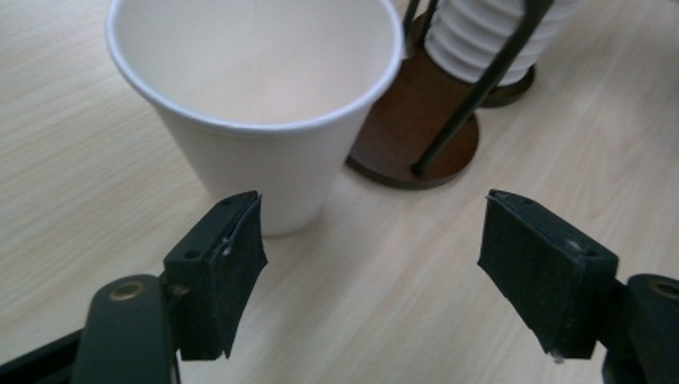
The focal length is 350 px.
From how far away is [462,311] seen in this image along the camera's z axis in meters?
0.184

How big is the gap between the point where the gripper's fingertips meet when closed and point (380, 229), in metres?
0.088

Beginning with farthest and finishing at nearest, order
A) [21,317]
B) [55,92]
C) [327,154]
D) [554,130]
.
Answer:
1. [554,130]
2. [55,92]
3. [21,317]
4. [327,154]

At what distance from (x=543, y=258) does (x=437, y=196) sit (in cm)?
14.4

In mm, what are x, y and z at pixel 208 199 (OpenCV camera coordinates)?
(-72, 4, 192)

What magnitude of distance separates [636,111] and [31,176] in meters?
0.434

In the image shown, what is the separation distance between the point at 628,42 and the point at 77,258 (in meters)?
0.490

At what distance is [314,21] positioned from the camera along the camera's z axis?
15.3cm

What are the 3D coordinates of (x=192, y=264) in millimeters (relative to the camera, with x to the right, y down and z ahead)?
(-28, 14, 66)

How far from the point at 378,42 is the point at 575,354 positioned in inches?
4.49

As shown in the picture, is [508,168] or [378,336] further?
[508,168]

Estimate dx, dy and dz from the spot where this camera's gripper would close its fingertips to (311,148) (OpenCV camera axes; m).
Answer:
(-0.019, -0.022, 0.001)

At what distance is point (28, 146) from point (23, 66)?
0.062m

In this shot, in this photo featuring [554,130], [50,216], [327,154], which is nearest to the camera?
[327,154]

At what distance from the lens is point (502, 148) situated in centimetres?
24.6

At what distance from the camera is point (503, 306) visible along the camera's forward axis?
189 mm

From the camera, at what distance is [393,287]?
0.184 meters

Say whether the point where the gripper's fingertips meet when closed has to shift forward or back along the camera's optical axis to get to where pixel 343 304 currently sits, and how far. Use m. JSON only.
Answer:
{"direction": "forward", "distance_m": 0.062}

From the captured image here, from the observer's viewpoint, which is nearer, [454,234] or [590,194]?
[454,234]

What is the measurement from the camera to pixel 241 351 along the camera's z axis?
0.518 ft

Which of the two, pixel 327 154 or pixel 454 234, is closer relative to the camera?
pixel 327 154

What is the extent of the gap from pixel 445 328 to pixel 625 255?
0.448 ft

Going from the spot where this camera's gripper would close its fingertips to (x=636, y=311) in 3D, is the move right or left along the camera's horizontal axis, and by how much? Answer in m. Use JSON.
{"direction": "right", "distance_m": 0.040}

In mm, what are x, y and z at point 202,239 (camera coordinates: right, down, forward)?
(-29, 10, 73)

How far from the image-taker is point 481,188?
22.6 cm

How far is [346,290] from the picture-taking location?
179mm

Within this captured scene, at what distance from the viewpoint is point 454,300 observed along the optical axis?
0.186m
